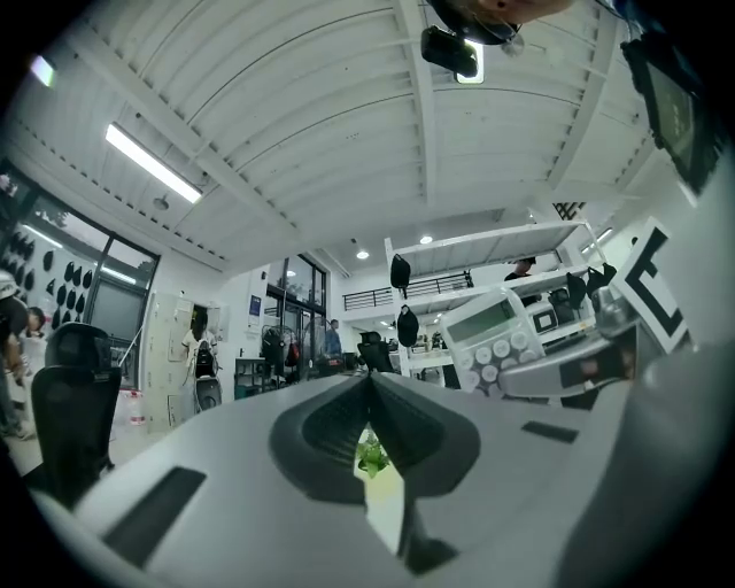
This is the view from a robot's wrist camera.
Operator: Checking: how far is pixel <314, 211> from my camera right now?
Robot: 2.1 meters
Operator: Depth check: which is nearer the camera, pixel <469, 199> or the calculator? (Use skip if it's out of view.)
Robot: the calculator
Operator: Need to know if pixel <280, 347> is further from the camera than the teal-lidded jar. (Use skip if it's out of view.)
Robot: skip
